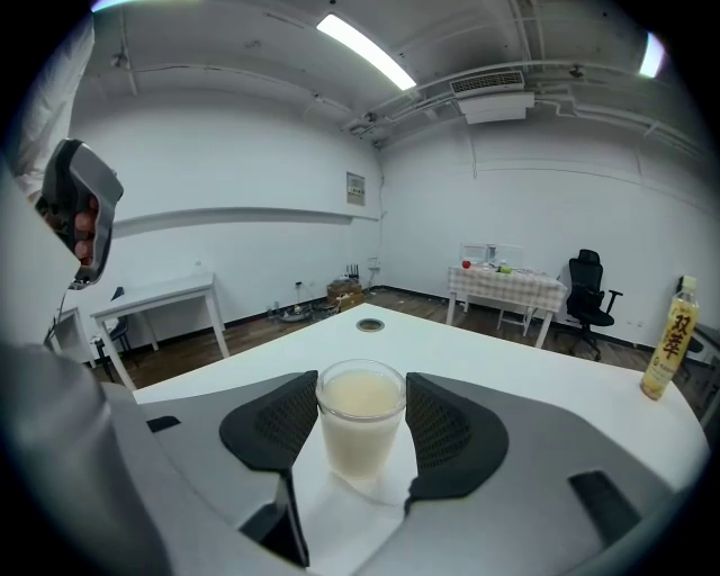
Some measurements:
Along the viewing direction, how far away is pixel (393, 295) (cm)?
About 330.4 centimeters.

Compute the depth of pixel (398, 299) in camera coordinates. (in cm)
About 307.1 centimeters.

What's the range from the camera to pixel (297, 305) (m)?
About 2.524 meters.

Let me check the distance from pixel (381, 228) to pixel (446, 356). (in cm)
About 344.5 centimeters.

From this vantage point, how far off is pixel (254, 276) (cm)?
About 202.2 centimeters.

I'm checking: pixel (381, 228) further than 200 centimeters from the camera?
Yes.

